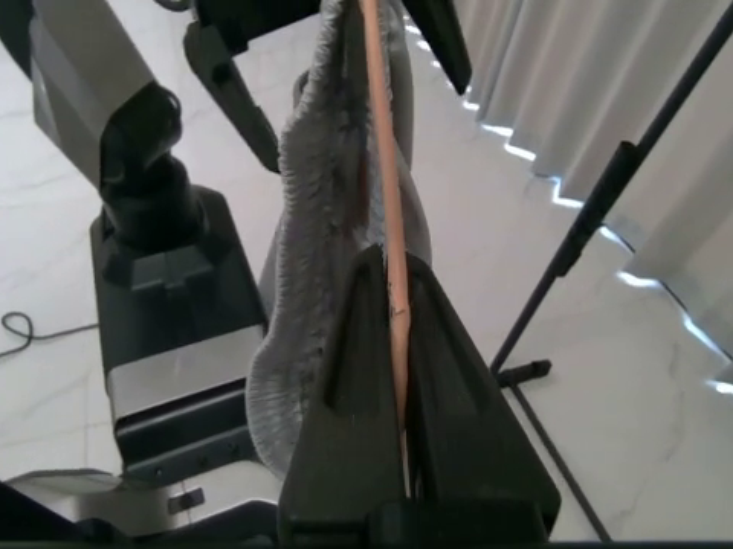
Distance from the spot at <150, 308> to the spot at <132, 145> in inches? No need to be exact. Answer in a sentence.
Answer: The spot at <150, 308> lies at a distance from the spot at <132, 145> of about 6 inches.
By how much does the camera's distance to the spot at <12, 357> exceed its distance to the spot at <266, 502> in inches? No need to be exact. Answer in a sentence.
Answer: Relative to the camera, the spot at <12, 357> is deeper than the spot at <266, 502> by 34 inches.
If I'm looking through this camera, how far away is the spot at <132, 145> in inches? No need to be exact. Answer in a sentence.
Answer: The spot at <132, 145> has a depth from the camera of 17 inches.
Give me the range from the camera to the spot at <222, 307>. (in inches) No need to be exact. Answer in a sentence.
Answer: The camera sees the spot at <222, 307> at a depth of 19 inches.
Tell me the distance between the camera and the spot at <539, 220>. (in inches) No need to be exact. Answer in a sentence.
Answer: The distance from the camera to the spot at <539, 220> is 71 inches.
Tell me the distance between the camera and the spot at <43, 436>. (in inches) No need to be exact. Answer in a sentence.
Answer: From where the picture was taken, the spot at <43, 436> is about 45 inches away.
distance from camera to the spot at <150, 308> in inches? No need to be exact. Answer in a sentence.
Answer: The range from the camera to the spot at <150, 308> is 19 inches.
How much is the distance from the spot at <222, 307> to the spot at <12, 357> in inches? No need to be exact. Answer in a sentence.
Answer: As the crow flies, the spot at <222, 307> to the spot at <12, 357> is 44 inches.
